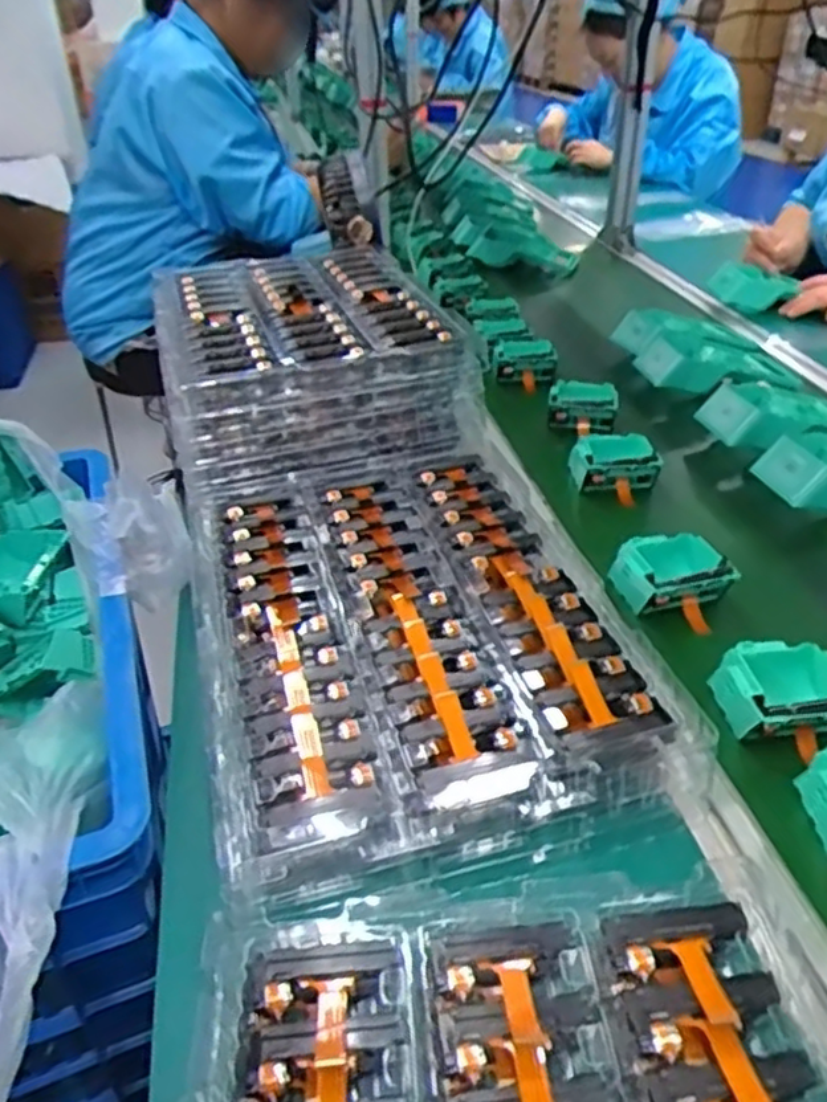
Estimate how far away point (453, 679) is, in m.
0.554
